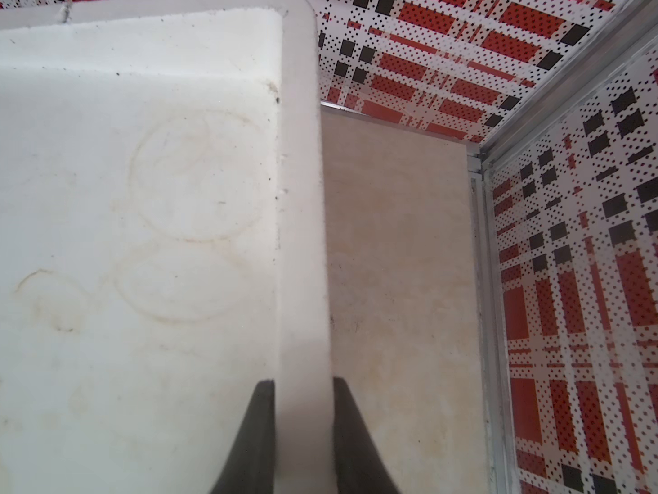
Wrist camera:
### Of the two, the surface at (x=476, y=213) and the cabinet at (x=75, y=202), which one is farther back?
The surface at (x=476, y=213), I'd say.

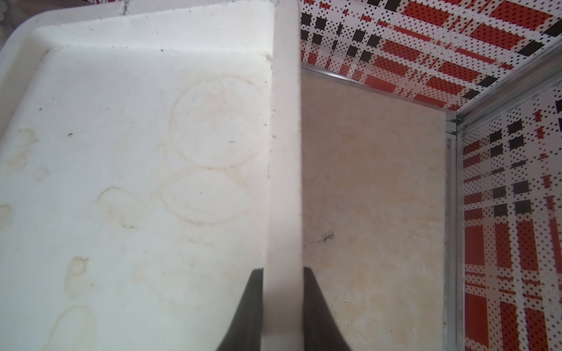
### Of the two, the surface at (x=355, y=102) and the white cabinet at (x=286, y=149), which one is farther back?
The surface at (x=355, y=102), I'd say.

